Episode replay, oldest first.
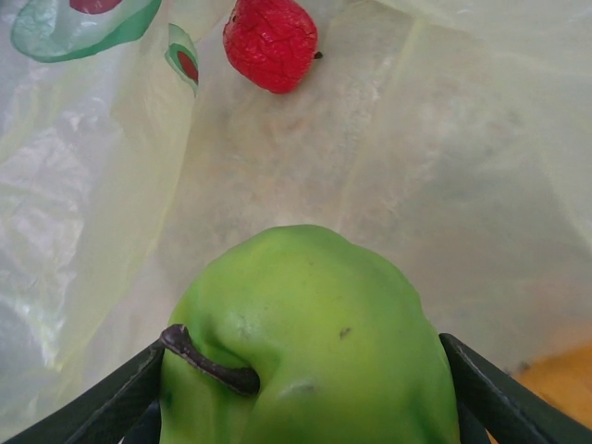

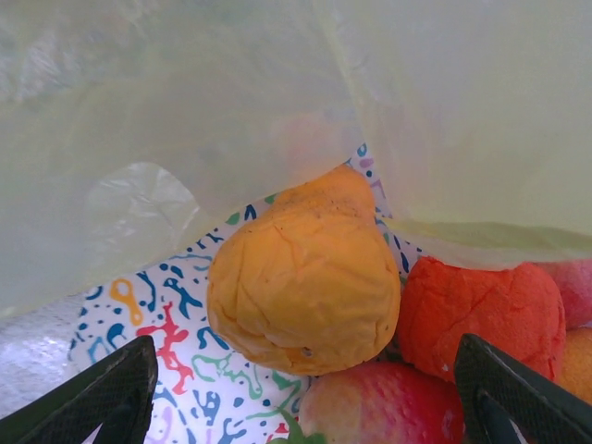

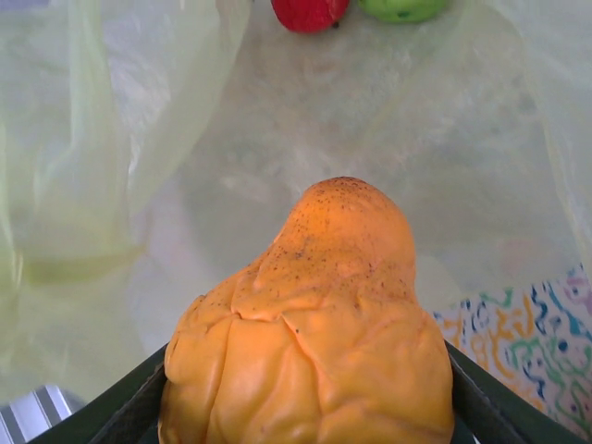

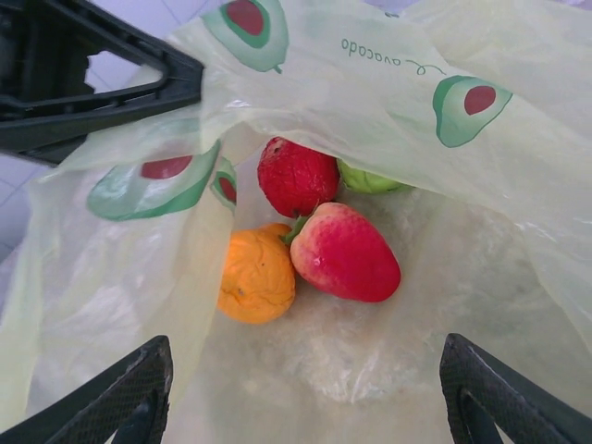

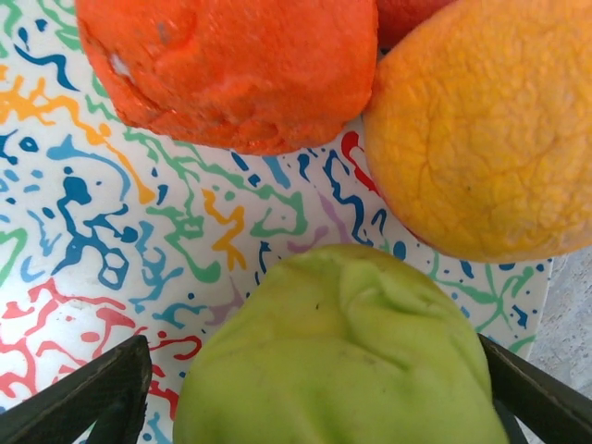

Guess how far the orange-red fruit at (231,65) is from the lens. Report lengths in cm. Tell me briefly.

It's roughly 5.1cm from the lens.

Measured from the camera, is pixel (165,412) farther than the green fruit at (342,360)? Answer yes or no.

yes

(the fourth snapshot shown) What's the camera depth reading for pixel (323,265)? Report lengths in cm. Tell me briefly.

Pixel (323,265) sits about 23.2cm away.

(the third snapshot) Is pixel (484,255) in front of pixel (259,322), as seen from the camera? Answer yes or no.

no

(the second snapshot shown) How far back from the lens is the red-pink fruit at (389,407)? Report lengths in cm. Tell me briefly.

The depth is 12.2cm.

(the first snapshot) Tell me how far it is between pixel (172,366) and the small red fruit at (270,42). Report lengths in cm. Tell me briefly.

I'd say 22.0cm.

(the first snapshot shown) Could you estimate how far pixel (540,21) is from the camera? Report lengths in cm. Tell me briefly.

22.1cm from the camera.

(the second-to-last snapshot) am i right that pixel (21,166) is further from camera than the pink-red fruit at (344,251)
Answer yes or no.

yes

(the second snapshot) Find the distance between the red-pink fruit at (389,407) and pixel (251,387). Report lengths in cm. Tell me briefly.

That's roughly 6.3cm.

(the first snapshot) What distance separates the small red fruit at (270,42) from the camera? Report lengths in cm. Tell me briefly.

I'd estimate 23.8cm.

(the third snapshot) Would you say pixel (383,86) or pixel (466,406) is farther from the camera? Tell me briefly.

That would be pixel (383,86).

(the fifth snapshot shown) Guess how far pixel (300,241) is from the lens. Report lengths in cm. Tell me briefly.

Its depth is about 11.0cm.

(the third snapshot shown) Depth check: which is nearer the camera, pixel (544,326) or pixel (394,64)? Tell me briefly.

Closer: pixel (544,326)

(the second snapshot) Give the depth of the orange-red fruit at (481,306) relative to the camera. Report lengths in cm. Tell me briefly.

Around 12.0cm.

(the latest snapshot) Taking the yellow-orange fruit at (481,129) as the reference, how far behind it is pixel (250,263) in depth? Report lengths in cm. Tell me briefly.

Around 4.8cm deeper.

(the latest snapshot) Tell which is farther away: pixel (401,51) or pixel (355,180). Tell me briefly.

pixel (355,180)

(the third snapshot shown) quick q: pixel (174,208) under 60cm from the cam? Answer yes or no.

yes

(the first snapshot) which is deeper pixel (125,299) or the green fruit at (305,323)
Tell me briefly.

Pixel (125,299) is the more distant one.

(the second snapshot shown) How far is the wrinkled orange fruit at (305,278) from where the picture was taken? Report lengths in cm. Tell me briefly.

Maybe 9.7cm.

